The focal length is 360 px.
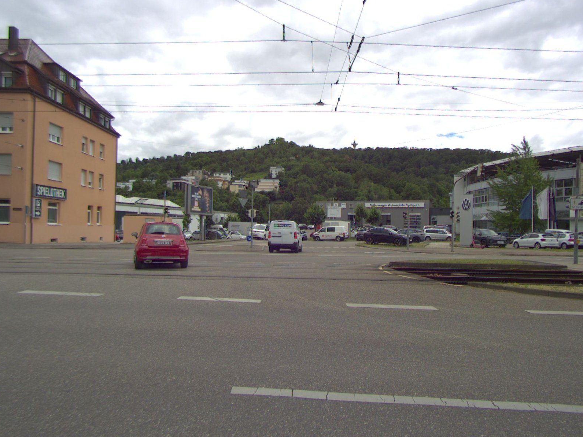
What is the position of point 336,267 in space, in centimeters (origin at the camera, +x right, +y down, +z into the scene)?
(138, 144, 1101)

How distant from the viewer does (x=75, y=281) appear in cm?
711

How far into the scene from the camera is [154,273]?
8.58m

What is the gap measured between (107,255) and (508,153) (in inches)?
2173

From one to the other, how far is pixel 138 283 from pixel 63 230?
31.5m

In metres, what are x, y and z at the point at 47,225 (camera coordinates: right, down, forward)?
(-21.17, 0.56, 30.90)

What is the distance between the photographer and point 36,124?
97.2 ft

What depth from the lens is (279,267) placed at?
10820mm

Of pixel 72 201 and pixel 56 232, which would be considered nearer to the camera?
pixel 56 232

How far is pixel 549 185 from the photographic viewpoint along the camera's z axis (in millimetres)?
50579

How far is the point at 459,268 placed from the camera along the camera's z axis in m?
12.3

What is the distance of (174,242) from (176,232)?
36 cm

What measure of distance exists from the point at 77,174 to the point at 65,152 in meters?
2.64

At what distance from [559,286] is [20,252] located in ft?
58.9

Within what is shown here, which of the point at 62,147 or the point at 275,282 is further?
the point at 62,147

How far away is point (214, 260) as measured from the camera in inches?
507

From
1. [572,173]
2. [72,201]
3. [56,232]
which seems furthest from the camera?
[572,173]

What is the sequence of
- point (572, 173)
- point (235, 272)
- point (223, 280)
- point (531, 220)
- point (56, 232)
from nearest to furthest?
1. point (223, 280)
2. point (235, 272)
3. point (56, 232)
4. point (531, 220)
5. point (572, 173)

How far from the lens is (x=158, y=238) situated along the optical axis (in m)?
10.7

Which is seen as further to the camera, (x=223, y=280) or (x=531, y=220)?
(x=531, y=220)

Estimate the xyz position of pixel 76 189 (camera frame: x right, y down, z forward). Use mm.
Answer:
(-21088, -2675, 35038)

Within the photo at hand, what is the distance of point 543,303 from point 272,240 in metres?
16.1

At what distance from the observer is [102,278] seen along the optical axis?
7634 mm
